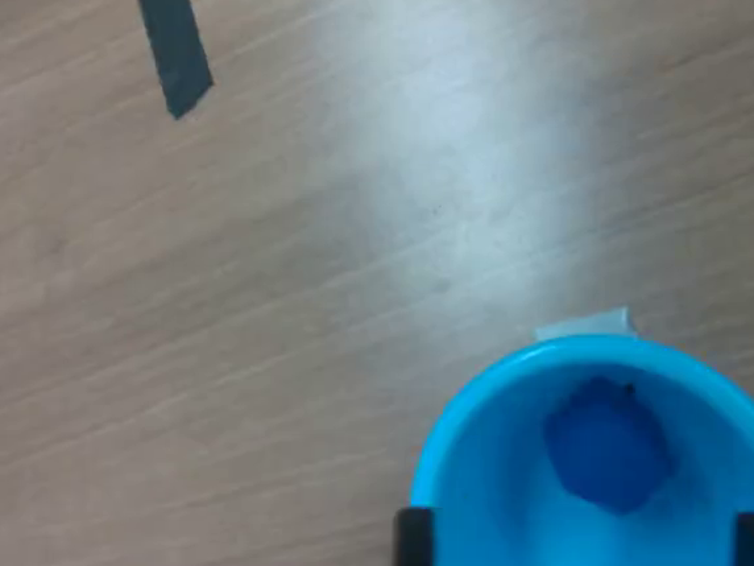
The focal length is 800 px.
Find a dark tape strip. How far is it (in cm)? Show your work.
Pixel: (172, 36)
Edges: (147, 35), (196, 22)
Apparent size = sqrt((196 - 147)^2 + (35 - 22)^2) = 51 px
Physical size ≈ 2.3 cm
Depth = focal length * physical size / apparent size = 800 * 2.3 / 51 = 36.1 cm
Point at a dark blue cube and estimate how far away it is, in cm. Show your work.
Pixel: (607, 446)
Edges: (561, 483), (653, 413)
Apparent size = sqrt((653 - 561)^2 + (483 - 413)^2) = 116 px
Physical size ≈ 3.7 cm
Depth = focal length * physical size / apparent size = 800 * 3.7 / 116 = 25.5 cm
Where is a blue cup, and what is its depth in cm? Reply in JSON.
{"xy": [475, 478], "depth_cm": 24.3}
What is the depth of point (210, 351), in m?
0.325
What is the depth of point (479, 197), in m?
0.299
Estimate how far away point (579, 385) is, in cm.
26.5
